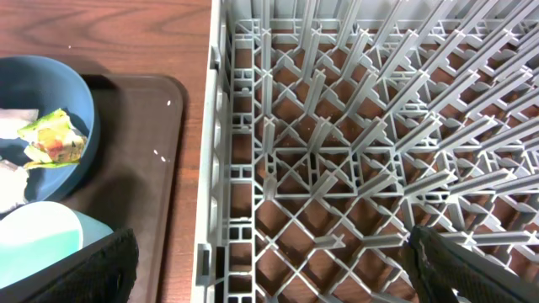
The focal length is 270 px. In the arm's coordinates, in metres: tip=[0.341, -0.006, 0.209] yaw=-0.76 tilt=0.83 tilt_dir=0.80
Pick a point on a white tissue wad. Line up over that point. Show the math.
White tissue wad: pixel (15, 118)
Going straight down, the gripper lands at: (265, 261)
Error right in the image ~ -0.292 m
Error up in the image ~ 0.152 m
Image right, in the arm's axes = (cos(yaw), sin(yaw)) = (cos(-0.76), sin(-0.76)) = (0.725, -0.689)
Image up, in the arm's axes = (-sin(yaw), cos(yaw)) = (0.689, 0.725)
Move = error right * image right + error up * image up = -0.292 * (0.725, -0.689) + 0.152 * (0.689, 0.725) = (-0.107, 0.311) m
Target = tip + move = (0.341, -0.006) + (-0.107, 0.311) = (0.234, 0.305) m
Distance to move = sqrt((-0.107)**2 + 0.311**2) = 0.329 m
Lined up already (within 0.02 m)? 0.329 >= 0.02, so no
